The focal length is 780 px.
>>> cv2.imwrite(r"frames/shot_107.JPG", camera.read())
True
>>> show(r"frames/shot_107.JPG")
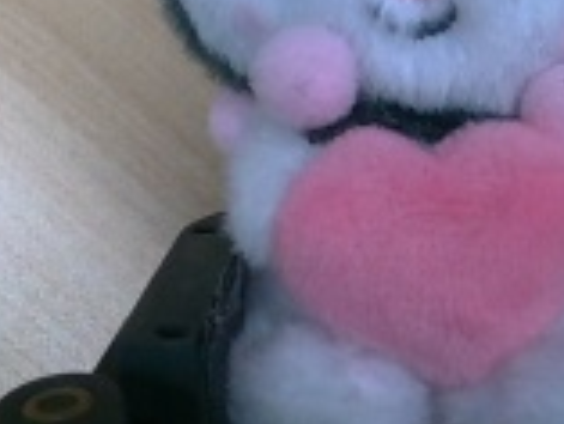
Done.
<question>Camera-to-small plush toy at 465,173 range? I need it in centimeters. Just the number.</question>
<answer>6.0</answer>
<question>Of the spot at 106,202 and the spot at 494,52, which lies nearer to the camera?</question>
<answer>spot at 494,52</answer>
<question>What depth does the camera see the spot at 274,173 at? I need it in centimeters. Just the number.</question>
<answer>6.9</answer>
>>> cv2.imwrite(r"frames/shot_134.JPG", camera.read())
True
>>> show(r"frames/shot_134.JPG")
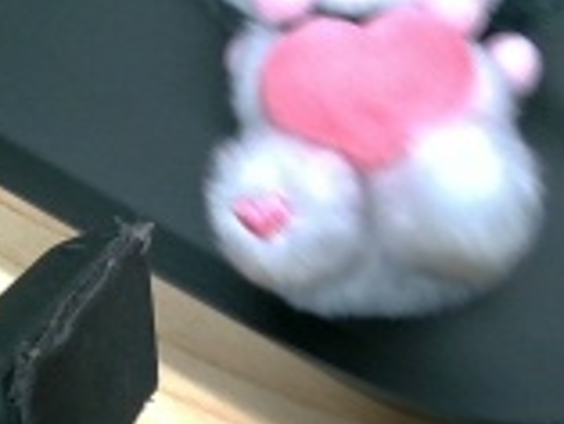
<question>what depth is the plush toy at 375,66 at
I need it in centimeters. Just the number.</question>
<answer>11.4</answer>
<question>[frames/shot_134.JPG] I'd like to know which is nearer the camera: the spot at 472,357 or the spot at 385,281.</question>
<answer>spot at 385,281</answer>
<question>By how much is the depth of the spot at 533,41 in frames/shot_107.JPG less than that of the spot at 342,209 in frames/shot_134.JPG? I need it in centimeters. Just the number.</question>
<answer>5.0</answer>
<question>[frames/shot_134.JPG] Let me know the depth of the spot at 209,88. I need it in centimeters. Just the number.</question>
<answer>17.1</answer>
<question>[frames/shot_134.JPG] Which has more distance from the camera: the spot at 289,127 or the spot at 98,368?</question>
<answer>spot at 289,127</answer>
